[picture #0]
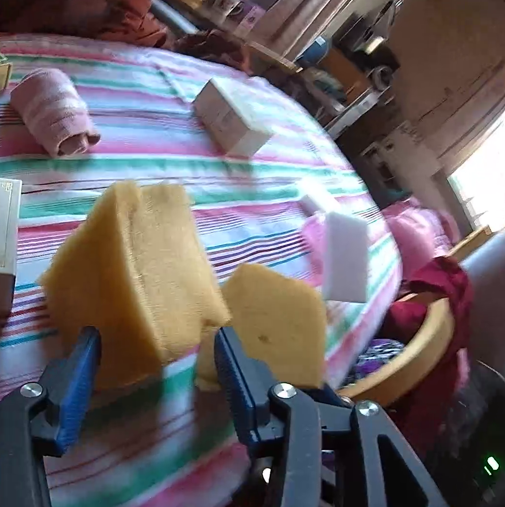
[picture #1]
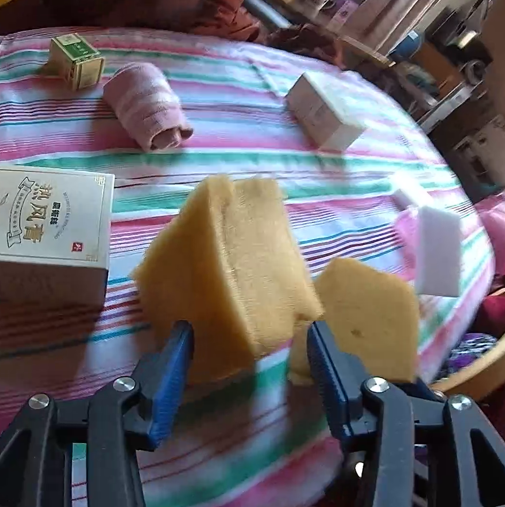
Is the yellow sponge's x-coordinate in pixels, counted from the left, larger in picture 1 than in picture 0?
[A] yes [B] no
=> [A] yes
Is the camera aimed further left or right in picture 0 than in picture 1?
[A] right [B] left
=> [A] right
